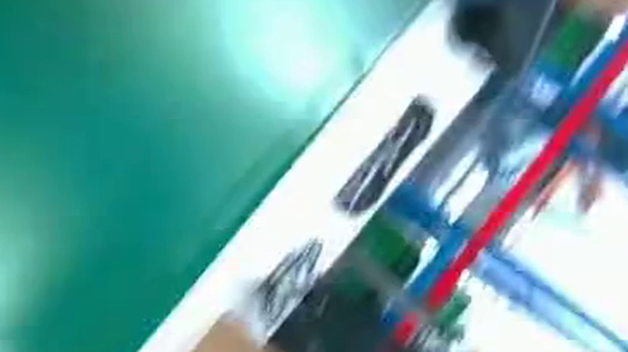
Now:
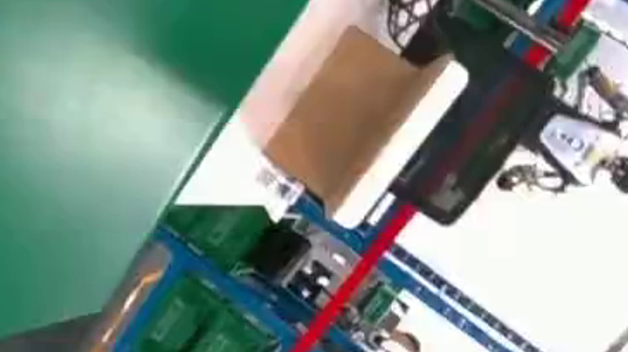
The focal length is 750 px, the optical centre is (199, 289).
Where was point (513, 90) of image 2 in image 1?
out of view
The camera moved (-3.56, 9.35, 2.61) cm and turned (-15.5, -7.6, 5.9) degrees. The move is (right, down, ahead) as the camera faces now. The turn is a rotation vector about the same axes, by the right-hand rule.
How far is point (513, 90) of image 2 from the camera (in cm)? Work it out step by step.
In image 1: out of view, so can't triangulate
Estimated depth ≈ 196.3 cm
